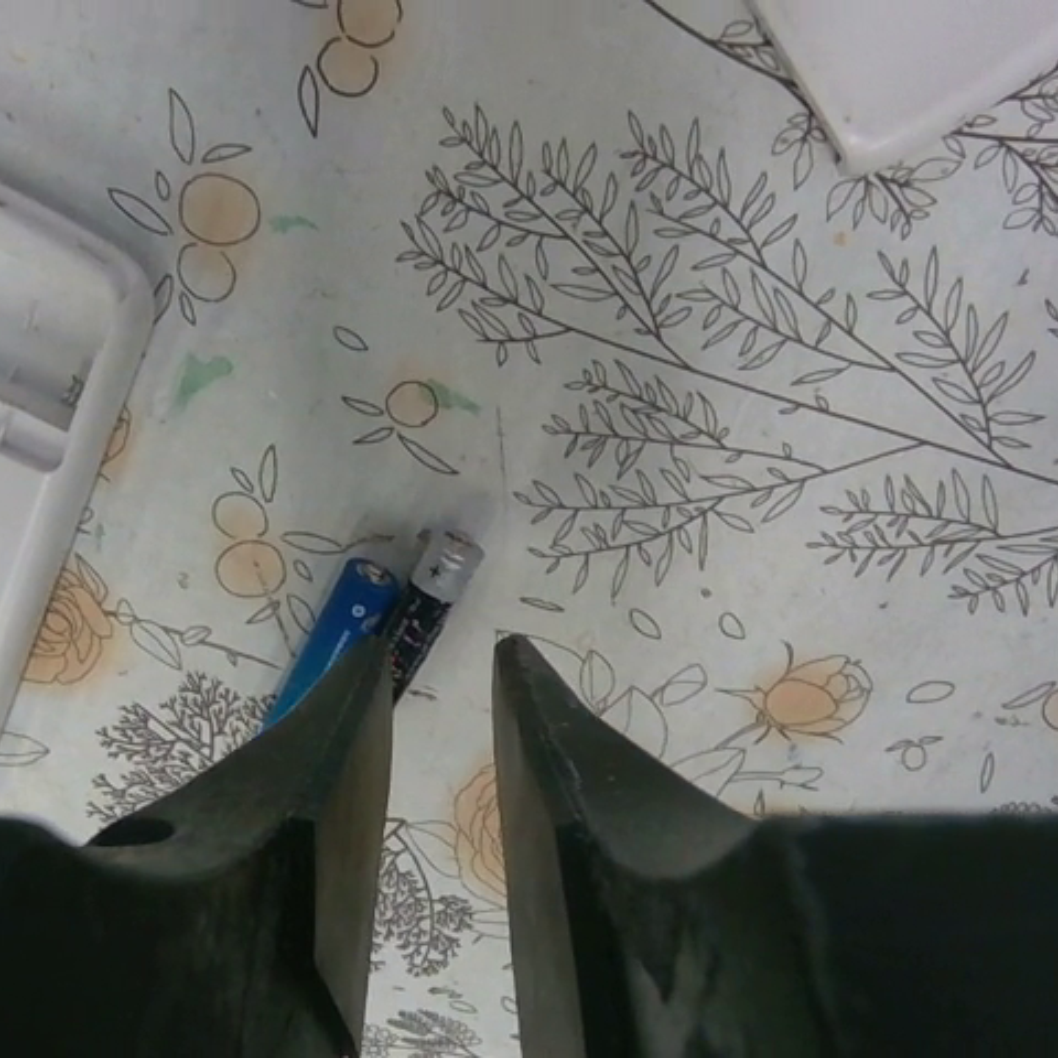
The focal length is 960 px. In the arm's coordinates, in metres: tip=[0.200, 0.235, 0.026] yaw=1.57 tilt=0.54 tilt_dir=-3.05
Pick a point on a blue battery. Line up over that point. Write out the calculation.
Blue battery: at (362, 600)
Spot straight below the gripper: (445, 618)
Error right in the image: about -0.014 m
Error up in the image: about 0.004 m
Image right, in the arm's axes = (cos(yaw), sin(yaw)) = (cos(1.57), sin(1.57)) = (0.001, 1.000)
Image up, in the arm's axes = (-sin(yaw), cos(yaw)) = (-1.000, 0.001)
Move = error right * image right + error up * image up = -0.014 * (0.001, 1.000) + 0.004 * (-1.000, 0.001) = (-0.004, -0.014) m
New position = tip + move = (0.200, 0.235) + (-0.004, -0.014) = (0.196, 0.221) m
Distance to move = sqrt((-0.004)^2 + (-0.014)^2) = 0.015 m
Lined up to begin with (within 0.02 m)? 0.015 < 0.02, so yes
